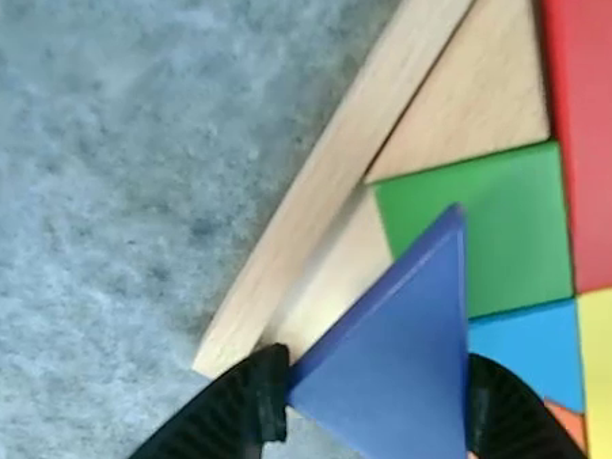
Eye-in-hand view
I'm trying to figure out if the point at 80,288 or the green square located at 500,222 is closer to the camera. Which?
the green square located at 500,222
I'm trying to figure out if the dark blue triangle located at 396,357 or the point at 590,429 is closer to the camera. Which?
the dark blue triangle located at 396,357
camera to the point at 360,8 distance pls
110 millimeters
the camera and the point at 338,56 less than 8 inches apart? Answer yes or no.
yes
